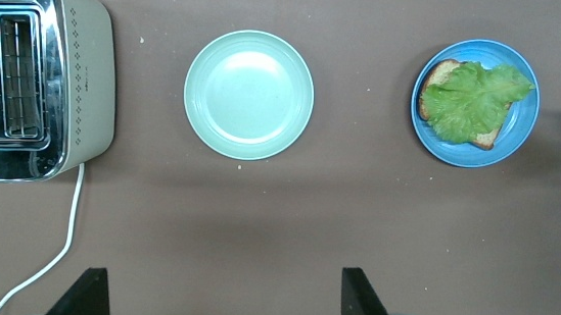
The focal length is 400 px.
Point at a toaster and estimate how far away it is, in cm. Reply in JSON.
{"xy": [75, 82], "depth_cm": 47.4}
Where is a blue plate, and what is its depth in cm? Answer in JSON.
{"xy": [524, 126], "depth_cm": 60.8}
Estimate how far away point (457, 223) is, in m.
0.652
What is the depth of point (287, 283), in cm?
66.7
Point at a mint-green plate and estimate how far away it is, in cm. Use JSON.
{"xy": [248, 94], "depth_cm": 62.2}
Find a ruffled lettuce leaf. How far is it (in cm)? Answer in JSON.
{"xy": [473, 96], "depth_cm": 59.2}
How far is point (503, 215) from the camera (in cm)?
65.0
